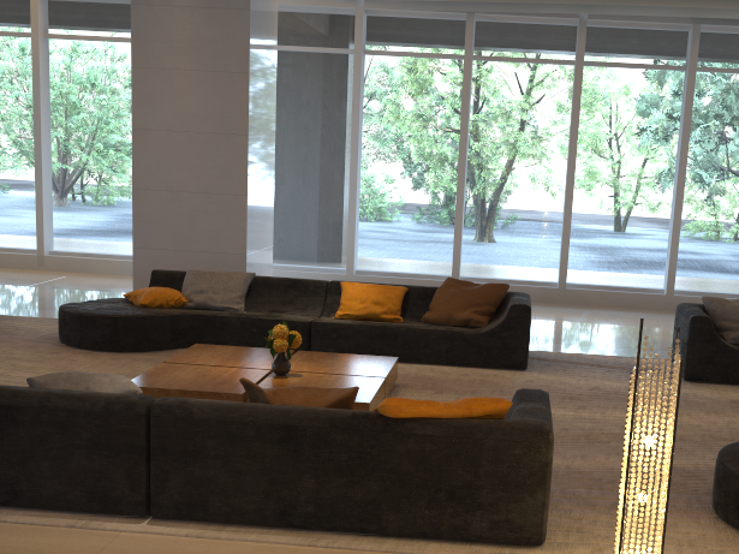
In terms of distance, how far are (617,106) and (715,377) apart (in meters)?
5.60

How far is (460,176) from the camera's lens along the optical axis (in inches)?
538

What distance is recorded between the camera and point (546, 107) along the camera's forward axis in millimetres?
13638

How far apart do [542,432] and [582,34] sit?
945 cm

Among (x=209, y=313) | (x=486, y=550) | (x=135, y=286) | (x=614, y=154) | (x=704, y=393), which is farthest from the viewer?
(x=614, y=154)

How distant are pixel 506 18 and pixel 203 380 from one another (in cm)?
796

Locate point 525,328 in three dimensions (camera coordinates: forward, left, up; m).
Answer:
(8.96, -1.32, -0.44)

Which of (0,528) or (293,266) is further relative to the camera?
(293,266)

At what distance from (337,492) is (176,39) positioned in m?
7.68

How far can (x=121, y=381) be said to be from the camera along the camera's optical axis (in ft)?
17.4

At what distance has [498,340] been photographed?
9.00 metres

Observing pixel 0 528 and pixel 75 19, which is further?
pixel 75 19

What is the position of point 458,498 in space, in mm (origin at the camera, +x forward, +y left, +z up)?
(4800, -405, -1011)

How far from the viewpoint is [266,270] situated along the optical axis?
12576 millimetres

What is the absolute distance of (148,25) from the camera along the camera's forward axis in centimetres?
1153

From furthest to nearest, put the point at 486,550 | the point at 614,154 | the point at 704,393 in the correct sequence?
the point at 614,154, the point at 704,393, the point at 486,550

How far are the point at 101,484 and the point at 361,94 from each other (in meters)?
9.41

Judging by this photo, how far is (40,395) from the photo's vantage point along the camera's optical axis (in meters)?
5.06

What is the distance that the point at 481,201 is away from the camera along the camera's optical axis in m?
13.9

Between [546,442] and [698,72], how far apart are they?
32.0 feet

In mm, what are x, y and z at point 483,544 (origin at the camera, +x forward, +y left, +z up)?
(4838, -528, -1243)

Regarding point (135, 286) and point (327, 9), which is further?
point (327, 9)

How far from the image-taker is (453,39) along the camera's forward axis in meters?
13.7
